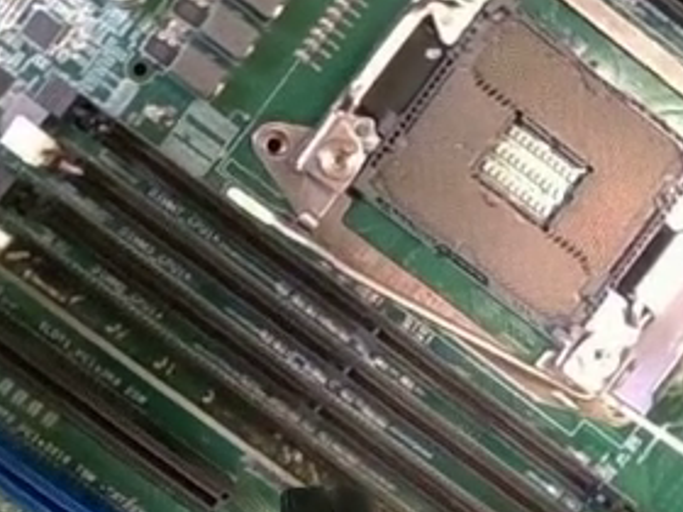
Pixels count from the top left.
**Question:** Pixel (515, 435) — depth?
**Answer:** 210 mm

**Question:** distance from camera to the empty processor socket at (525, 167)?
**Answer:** 210 mm

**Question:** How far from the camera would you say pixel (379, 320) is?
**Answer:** 205 mm

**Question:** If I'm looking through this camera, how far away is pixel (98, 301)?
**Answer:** 198 mm

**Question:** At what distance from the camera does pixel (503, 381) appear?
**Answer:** 212 mm

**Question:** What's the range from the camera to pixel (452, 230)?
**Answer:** 207 mm

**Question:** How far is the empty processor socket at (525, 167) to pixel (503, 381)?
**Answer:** 46 mm

